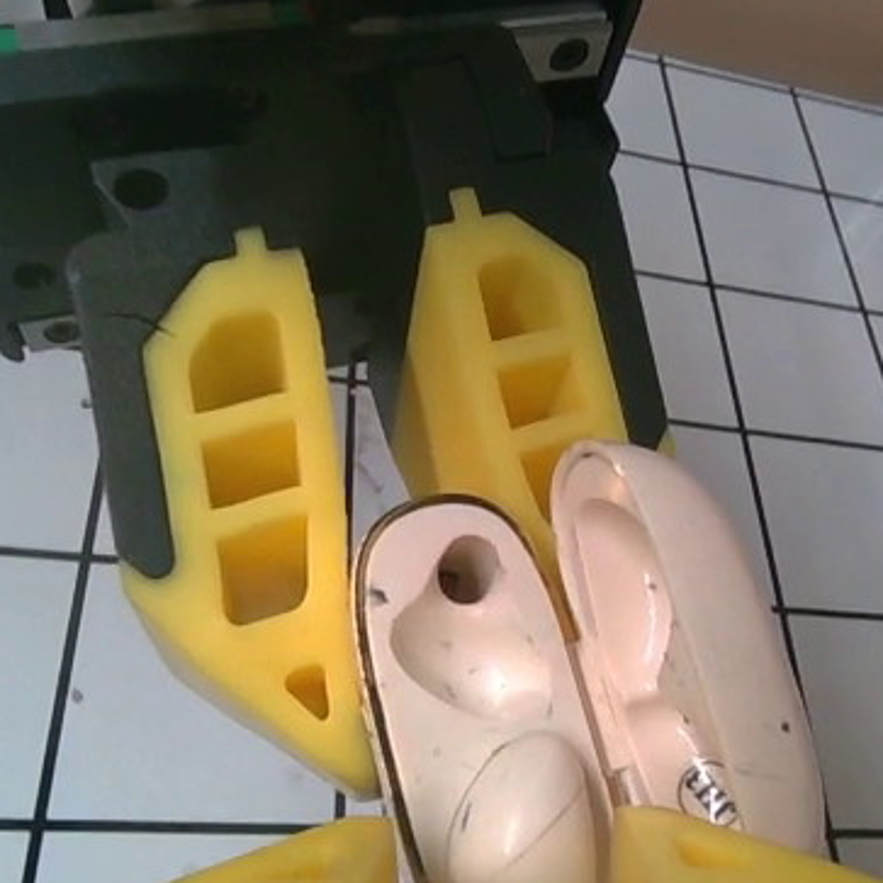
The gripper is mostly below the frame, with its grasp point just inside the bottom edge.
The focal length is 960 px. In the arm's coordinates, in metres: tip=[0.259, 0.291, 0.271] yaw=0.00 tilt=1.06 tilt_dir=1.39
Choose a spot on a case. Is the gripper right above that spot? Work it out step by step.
Case: at (526, 709)
Going straight down, the gripper lands at: (502, 860)
Error right in the image ≈ 0.004 m
Error up in the image ≈ 0.016 m
Image right, in the arm's axes = (cos(yaw), sin(yaw)) = (cos(0.00), sin(0.00)) = (1.000, 0.000)
Image up, in the arm's axes = (-sin(yaw), cos(yaw)) = (0.000, 1.000)
Move = error right · image right + error up · image up = 0.004 · (1.000, 0.000) + 0.016 · (0.000, 1.000) = (0.004, 0.016) m
New position = tip + move = (0.259, 0.291) + (0.004, 0.016) = (0.263, 0.307) m
Distance to move = √(0.004² + 0.016²) = 0.016 m
Lined up (within 0.02 m)? 0.016 < 0.02, so yes
